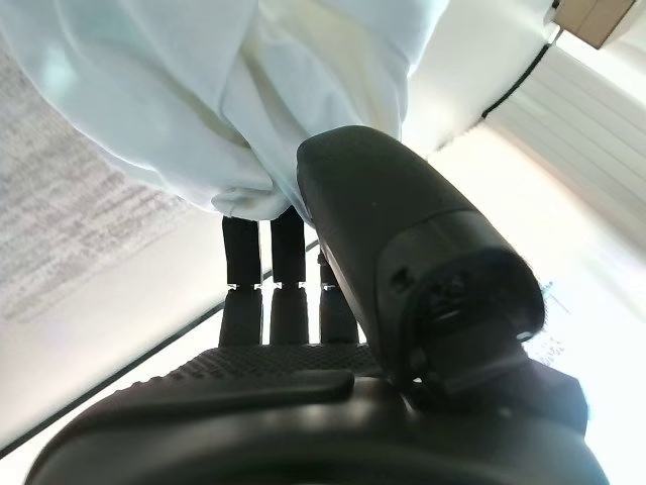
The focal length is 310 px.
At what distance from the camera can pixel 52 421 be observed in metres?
1.61

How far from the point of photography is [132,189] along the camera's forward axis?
35.55 inches

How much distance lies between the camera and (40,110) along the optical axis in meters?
0.62

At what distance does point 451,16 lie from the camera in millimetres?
1825

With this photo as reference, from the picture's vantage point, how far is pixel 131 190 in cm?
90.3

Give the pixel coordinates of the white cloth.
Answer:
[202, 91]

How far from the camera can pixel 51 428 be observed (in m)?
1.59
